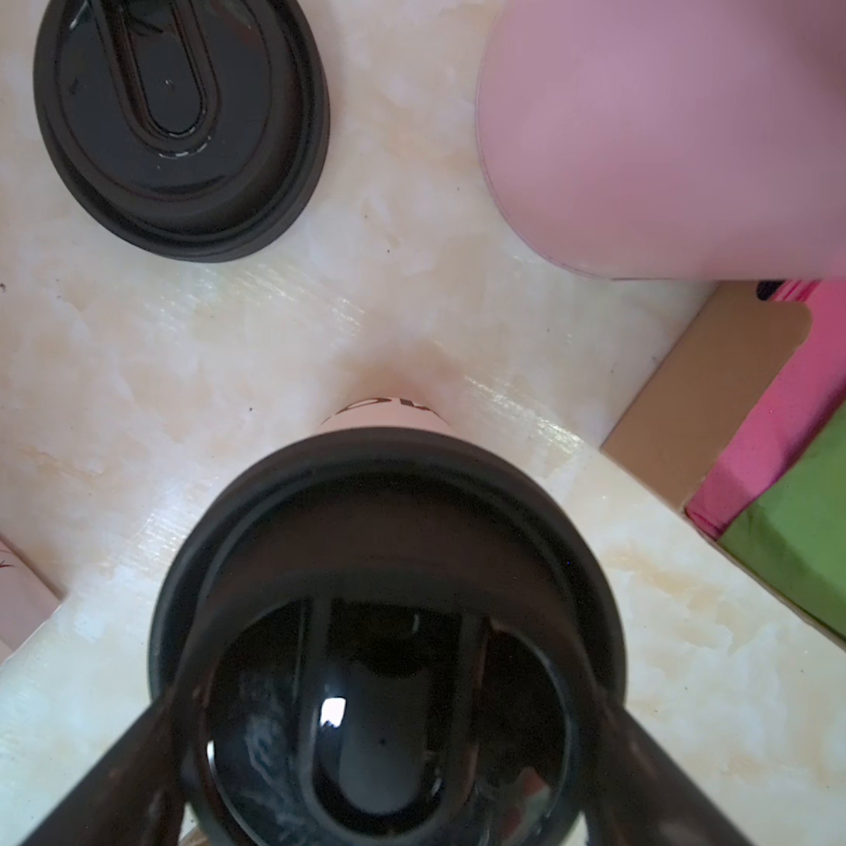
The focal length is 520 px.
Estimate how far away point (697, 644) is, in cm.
22.2
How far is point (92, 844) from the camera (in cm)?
6.7
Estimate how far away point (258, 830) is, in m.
0.088
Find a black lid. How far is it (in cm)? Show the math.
Position in the image: (183, 109)
Endpoints: (38, 116), (328, 116)
Size in pixels = 328 - 38 = 290 px
True size ≈ 8.4 cm
Depth = focal length × true size / size in pixels = 520 × 8.4 / 290 = 15.1 cm
